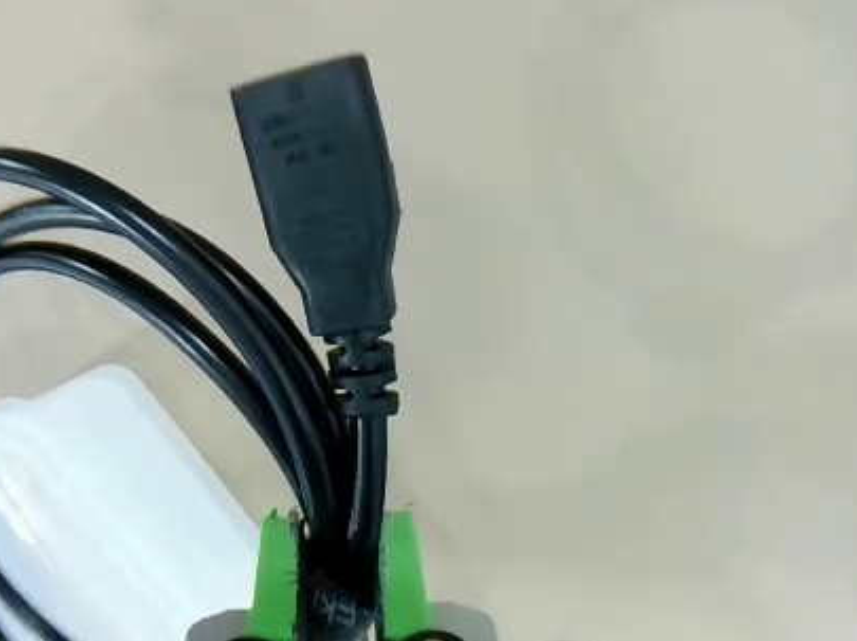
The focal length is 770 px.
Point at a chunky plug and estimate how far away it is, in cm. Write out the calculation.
Position in the image: (324, 206)
Endpoints: (296, 71), (366, 334)
Size in the image = √((366 − 296)² + (334 − 71)²) = 272 px
Actual size ≈ 4.6 cm
Depth = focal length × actual size ÷ size in the image = 770 × 4.6 ÷ 272 = 13.0 cm
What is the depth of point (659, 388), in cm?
36.0
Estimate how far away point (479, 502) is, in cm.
41.9
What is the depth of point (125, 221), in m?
0.132
